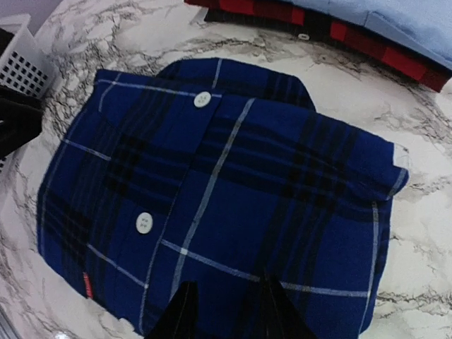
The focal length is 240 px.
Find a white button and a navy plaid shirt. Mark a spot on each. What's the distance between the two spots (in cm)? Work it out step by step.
White button: at (145, 218), depth ≈ 14.7 cm
Navy plaid shirt: at (253, 183), depth ≈ 14.4 cm
Gap in the image plane ≈ 7.1 cm
Depth gap = 14.7 - 14.4 = 0.3 cm
Distance = √(gap in the image plane² + depth gap²) = √(7.1² + 0.3²) = 7.1 cm
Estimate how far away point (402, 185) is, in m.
0.119
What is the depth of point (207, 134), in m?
0.155
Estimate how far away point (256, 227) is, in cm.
13.7
